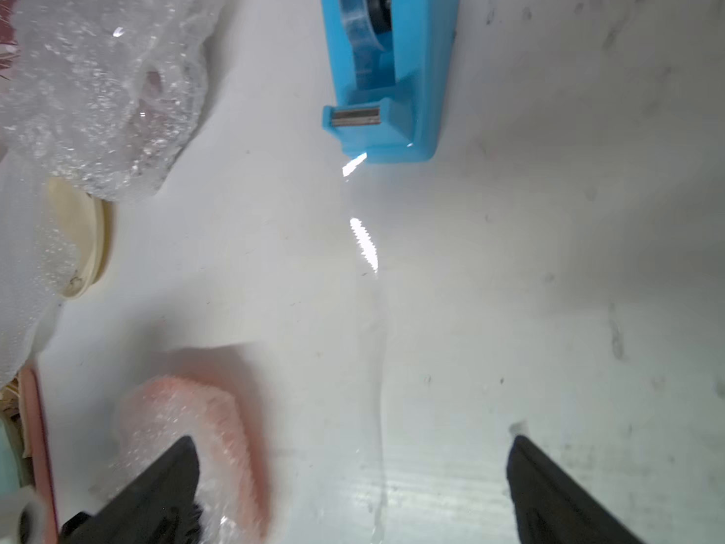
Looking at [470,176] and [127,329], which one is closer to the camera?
[470,176]

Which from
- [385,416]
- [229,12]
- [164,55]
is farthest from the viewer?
[229,12]

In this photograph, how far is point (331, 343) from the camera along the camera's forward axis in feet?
0.679

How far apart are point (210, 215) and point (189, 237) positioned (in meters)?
0.032

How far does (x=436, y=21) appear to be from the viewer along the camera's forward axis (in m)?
0.148

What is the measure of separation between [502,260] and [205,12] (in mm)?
239

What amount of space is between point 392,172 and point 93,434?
0.446 metres

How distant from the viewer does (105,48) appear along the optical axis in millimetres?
219

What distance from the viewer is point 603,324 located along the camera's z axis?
0.462ft

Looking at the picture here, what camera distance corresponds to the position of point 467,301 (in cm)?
16.7

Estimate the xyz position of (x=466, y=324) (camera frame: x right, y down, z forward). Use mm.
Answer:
(52, 24, 167)

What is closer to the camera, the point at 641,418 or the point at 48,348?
the point at 641,418

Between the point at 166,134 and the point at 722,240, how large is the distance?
12.41 inches

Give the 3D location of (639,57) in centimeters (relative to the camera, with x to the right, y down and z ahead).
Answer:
(10.9, -7.8, 13.2)

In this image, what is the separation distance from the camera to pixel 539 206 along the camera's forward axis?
150 mm

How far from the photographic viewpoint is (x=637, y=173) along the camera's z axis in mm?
134

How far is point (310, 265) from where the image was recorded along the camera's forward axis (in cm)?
21.3

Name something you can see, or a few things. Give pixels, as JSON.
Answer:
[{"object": "clear tape strip", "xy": [366, 248]}]
